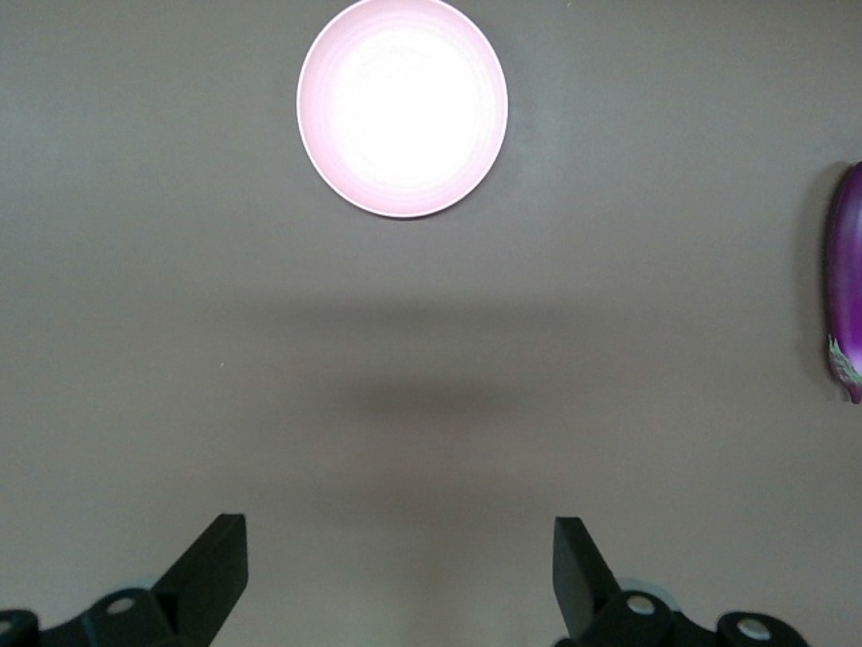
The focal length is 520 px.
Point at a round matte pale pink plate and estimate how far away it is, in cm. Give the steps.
Pixel: (402, 104)
Edges: (298, 109), (507, 109)
Apparent span = 507 - 298 = 209 px
Real span: about 19.5 cm
Distance = focal length * real span / apparent span = 520 * 19.5 / 209 = 48.5 cm
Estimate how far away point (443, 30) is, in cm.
47.8
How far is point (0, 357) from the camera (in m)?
0.566
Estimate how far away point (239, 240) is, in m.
0.534
